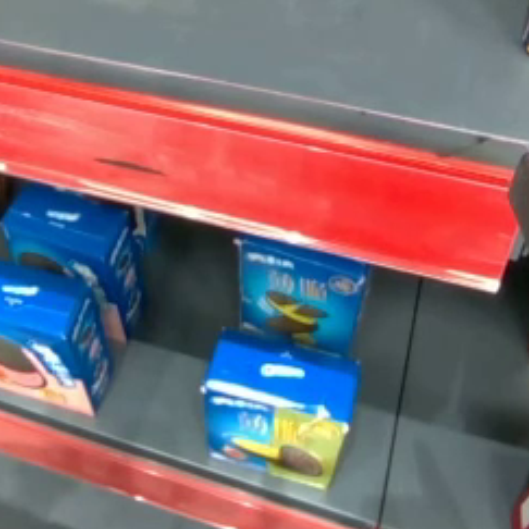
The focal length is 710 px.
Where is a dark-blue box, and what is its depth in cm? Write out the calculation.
Pixel: (279, 388)
Opposite edges: (202, 388), (350, 427)
Size in pixels = √((350 - 202)² + (427 - 388)²) = 153 px
True size ≈ 10.4 cm
Distance from the camera = focal length · true size / size in pixels = 710 · 10.4 / 153 = 48.3 cm
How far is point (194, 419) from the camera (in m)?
0.59
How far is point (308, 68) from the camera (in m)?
0.26
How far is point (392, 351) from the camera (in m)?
0.63
